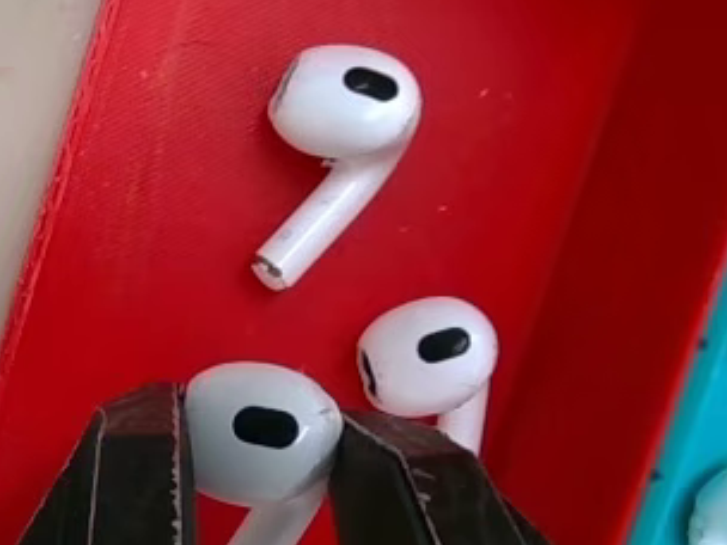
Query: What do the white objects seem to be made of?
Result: Glossy white plastic
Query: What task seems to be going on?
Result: The gripper seems to be picking up or placing earbuds in a red tray.
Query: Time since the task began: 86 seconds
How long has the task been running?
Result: 86 seconds
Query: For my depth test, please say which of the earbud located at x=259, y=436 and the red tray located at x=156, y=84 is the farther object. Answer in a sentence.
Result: Of the earbud located at x=259, y=436 and the red tray located at x=156, y=84, the more remote from the camera is the red tray.
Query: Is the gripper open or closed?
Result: The gripper is closed around an earbud.
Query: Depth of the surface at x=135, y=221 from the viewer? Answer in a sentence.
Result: The distance between the lens and the surface at x=135, y=221 is 11.9cm.
